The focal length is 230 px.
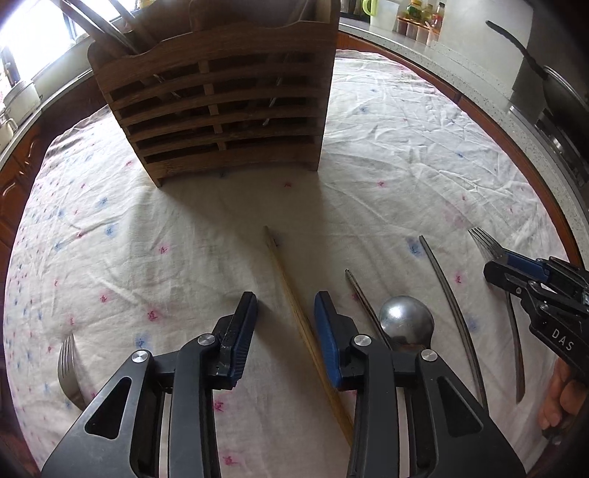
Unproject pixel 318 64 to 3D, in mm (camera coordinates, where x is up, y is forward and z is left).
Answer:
(101, 100, -20)

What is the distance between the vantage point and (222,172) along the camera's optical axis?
0.18m

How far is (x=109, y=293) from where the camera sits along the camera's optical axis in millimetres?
124

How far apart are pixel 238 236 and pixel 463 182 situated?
0.23m

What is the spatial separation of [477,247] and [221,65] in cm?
23.0

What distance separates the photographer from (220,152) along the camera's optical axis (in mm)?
154

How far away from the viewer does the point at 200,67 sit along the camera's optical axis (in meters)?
0.09

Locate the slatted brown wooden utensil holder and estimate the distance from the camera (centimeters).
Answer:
[217,110], 12.2 centimeters

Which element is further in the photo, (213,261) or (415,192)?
(415,192)

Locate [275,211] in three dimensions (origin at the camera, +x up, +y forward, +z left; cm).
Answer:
(2.0, 15.6, 0.6)

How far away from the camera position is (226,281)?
0.13m

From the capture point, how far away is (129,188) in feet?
0.56

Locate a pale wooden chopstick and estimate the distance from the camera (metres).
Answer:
(290, 298), 0.126 metres

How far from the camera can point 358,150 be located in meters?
0.19

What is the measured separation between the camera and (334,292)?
12.9 cm

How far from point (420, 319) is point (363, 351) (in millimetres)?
65

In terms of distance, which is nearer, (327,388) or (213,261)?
(327,388)

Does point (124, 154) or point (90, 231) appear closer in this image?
point (90, 231)

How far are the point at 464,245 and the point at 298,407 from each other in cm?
16.9
